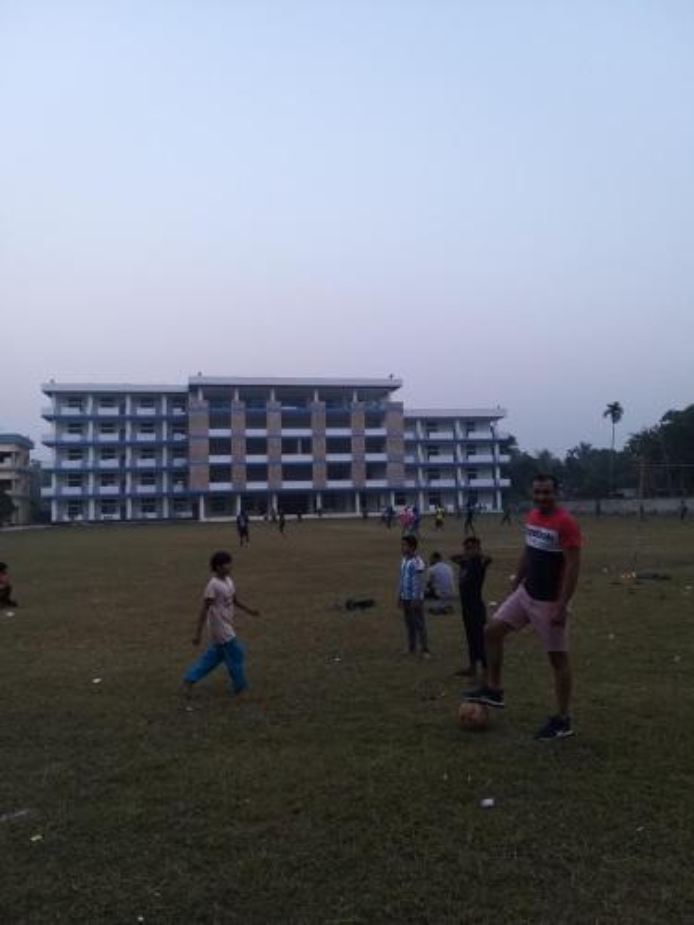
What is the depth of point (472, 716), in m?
6.527
